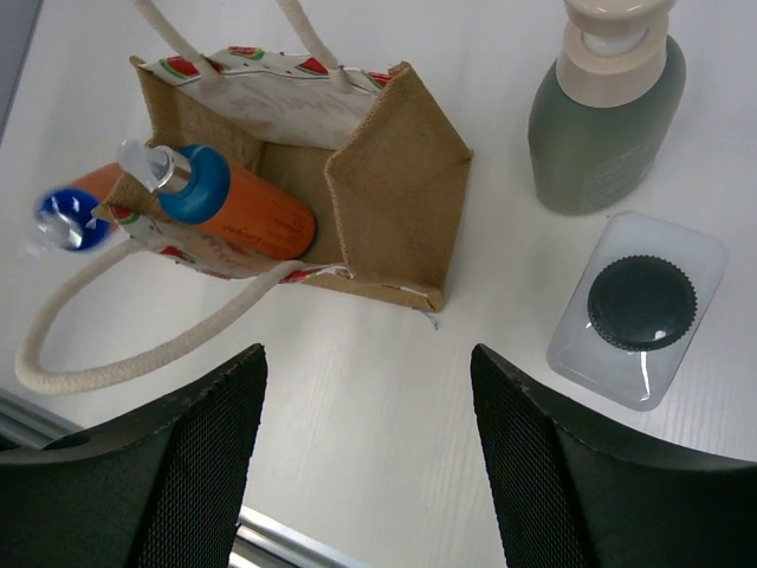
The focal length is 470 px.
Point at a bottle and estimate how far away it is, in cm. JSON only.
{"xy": [606, 103], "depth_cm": 21.6}
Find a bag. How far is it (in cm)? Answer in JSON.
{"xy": [385, 194], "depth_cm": 28.9}
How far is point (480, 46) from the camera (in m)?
0.395
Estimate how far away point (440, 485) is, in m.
0.354
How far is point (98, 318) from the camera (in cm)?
51.6
